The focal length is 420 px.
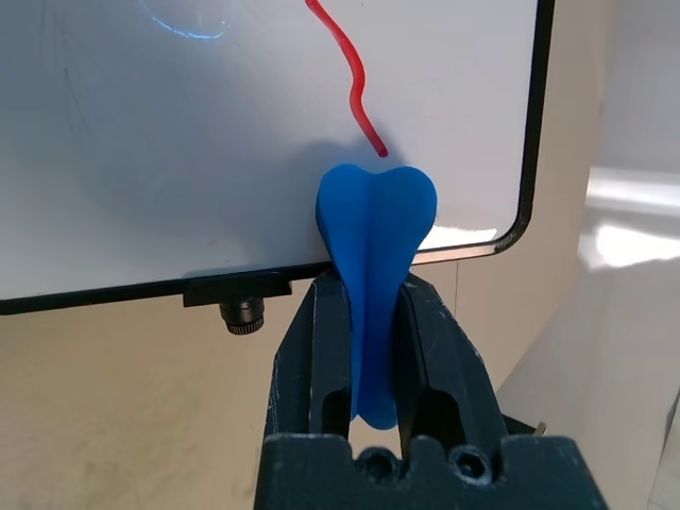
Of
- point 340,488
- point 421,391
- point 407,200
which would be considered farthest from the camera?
point 407,200

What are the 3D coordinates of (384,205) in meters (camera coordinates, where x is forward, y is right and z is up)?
(0.113, 0.013, 0.013)

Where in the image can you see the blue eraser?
(377, 239)

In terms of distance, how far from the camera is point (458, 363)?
0.084 meters

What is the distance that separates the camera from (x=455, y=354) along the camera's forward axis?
86 millimetres

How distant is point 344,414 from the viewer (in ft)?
0.263

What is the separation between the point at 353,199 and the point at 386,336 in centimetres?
3.8

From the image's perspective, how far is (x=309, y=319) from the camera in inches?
3.82

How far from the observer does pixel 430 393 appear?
79 millimetres

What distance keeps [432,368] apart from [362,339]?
0.032 meters

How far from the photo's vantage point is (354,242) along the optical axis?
0.368 feet

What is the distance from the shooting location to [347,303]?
0.101m

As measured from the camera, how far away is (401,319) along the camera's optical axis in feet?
0.338

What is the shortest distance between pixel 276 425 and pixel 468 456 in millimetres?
33

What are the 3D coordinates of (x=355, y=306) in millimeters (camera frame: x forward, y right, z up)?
(110, 6, -14)

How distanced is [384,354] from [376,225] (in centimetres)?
3.4

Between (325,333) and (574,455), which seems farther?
(325,333)

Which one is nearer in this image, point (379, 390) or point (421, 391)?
point (421, 391)
